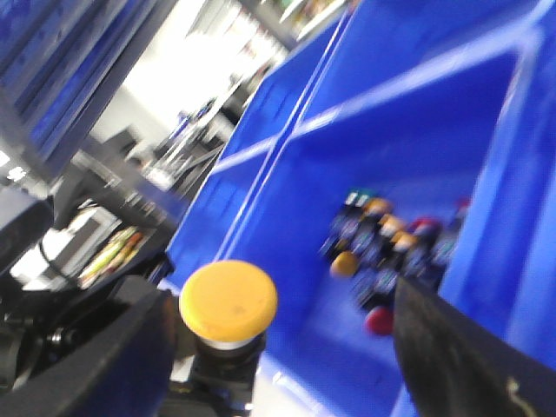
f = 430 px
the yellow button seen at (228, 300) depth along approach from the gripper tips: 48 millimetres
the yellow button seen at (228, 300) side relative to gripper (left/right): Left
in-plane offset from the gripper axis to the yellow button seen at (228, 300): Left: 22 millimetres; down: 27 millimetres
